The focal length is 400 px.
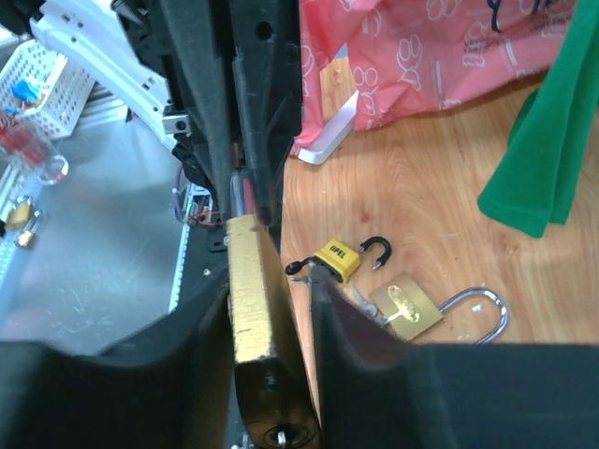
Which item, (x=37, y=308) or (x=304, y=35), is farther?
(x=37, y=308)

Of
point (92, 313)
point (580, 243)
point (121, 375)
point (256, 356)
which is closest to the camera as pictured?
point (121, 375)

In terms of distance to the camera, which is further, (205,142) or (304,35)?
(304,35)

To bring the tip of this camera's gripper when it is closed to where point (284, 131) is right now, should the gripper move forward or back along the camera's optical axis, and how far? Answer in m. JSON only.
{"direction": "forward", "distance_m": 0.063}

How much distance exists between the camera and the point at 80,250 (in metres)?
0.640

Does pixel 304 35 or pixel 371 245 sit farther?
pixel 371 245

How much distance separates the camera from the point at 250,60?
0.166m

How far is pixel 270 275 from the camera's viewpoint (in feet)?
0.346

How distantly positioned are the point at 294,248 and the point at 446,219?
0.637 ft

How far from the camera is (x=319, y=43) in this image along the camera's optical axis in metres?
0.486

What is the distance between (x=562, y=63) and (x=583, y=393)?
0.866 ft

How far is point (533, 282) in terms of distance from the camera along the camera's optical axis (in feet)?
1.400

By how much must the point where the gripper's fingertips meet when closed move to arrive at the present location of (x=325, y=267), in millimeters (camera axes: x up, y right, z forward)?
(-32, 39, 336)

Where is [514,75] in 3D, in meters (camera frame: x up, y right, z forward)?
(0.196, 0.282, 0.528)

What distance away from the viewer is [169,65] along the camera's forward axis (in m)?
0.206

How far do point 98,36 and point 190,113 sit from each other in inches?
12.85

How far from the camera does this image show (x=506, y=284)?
43.3 cm

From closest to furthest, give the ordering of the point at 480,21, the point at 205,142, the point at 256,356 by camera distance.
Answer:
1. the point at 256,356
2. the point at 205,142
3. the point at 480,21

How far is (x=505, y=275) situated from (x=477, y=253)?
38 millimetres

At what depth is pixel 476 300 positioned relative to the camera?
433 mm

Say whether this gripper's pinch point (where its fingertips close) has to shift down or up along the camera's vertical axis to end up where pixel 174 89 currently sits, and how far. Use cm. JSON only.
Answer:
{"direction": "up", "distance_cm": 9.1}

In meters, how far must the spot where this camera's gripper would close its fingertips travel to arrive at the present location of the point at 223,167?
0.049

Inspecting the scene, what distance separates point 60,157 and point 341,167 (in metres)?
0.557

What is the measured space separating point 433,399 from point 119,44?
0.509m

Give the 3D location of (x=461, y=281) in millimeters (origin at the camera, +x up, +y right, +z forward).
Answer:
(-63, 180, 449)

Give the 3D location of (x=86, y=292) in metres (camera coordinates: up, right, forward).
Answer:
(-0.101, -0.316, 0.591)

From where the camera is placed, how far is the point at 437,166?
537 millimetres
